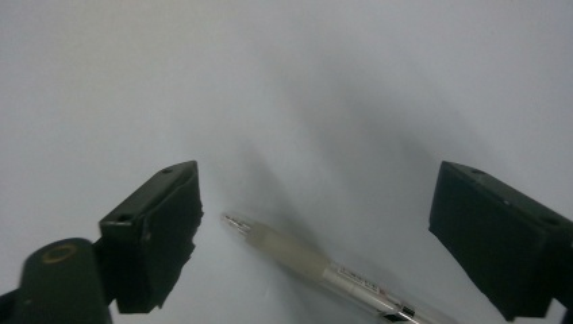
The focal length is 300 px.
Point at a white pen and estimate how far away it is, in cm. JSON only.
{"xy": [307, 262], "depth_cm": 13.8}
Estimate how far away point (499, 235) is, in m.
0.069
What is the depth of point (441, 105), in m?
0.159
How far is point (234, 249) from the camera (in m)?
0.145
